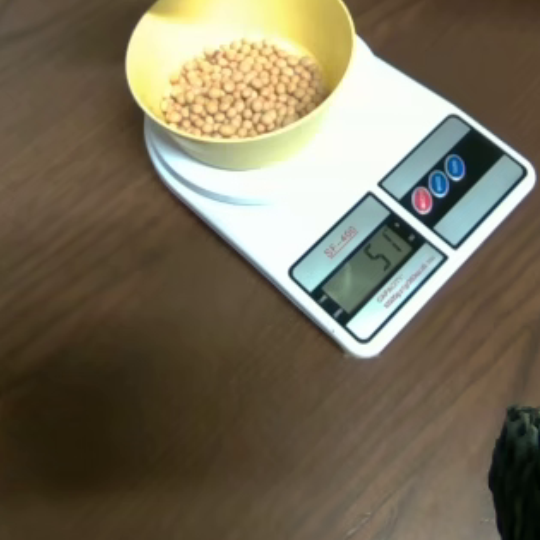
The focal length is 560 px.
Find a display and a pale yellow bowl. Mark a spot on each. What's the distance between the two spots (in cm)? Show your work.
Display: pixel (383, 252), depth ≈ 29.7 cm
Pale yellow bowl: pixel (254, 0), depth ≈ 32.1 cm
Difference in the image plane ≈ 16.0 cm
Depth difference = 32.1 − 29.7 = 2.4 cm
Distance = √(difference in the image plane² + depth difference²) = √(16.0² + 2.4²) = 16.2 cm
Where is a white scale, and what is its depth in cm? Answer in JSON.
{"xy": [357, 222], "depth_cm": 30.3}
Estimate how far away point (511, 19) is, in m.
0.38
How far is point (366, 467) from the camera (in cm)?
26.7
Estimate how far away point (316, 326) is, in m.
0.30
